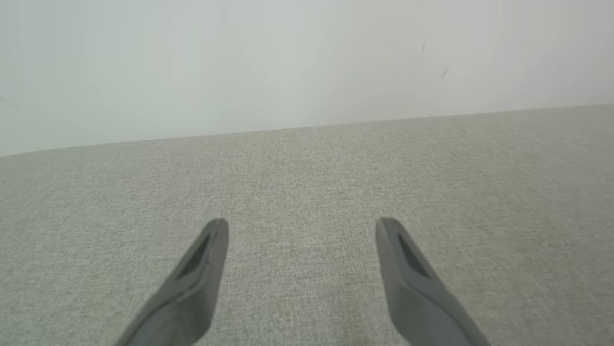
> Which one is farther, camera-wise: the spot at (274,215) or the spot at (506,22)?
The spot at (506,22)
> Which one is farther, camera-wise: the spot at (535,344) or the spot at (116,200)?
The spot at (116,200)
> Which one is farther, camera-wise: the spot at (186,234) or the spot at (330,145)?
The spot at (330,145)
